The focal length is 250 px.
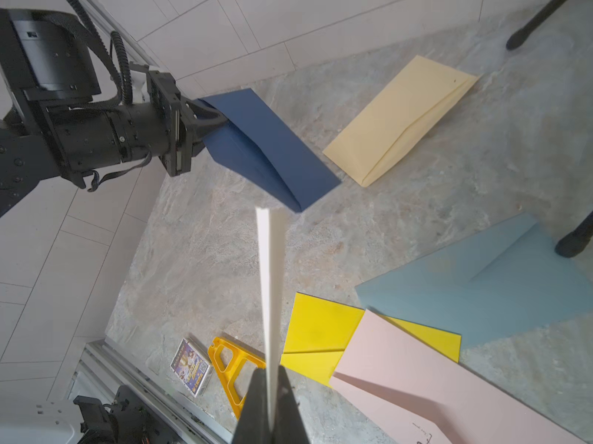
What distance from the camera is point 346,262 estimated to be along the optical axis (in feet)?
1.355

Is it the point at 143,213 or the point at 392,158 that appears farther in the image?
the point at 143,213

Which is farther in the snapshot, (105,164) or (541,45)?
(541,45)

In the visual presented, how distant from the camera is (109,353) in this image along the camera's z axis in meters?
0.558

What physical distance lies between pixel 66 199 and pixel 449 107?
82.6cm

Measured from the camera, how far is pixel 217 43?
607mm

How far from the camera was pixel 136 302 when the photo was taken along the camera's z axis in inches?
23.19

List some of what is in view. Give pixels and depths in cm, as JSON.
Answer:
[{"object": "navy envelope", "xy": [270, 154], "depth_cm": 40.4}]

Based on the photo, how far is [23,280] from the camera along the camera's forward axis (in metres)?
0.494

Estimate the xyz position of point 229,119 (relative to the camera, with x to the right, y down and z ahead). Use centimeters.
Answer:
(-10.9, -15.1, 39.3)

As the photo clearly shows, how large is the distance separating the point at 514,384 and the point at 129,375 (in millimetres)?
665

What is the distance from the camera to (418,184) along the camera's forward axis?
41.3 cm

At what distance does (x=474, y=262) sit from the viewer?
0.346 m

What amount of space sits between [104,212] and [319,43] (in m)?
0.666

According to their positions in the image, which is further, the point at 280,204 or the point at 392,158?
the point at 280,204

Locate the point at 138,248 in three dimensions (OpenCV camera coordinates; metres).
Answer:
(-0.456, 0.071, 0.661)

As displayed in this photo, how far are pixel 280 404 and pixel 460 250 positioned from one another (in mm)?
360

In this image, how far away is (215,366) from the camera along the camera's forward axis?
419 millimetres
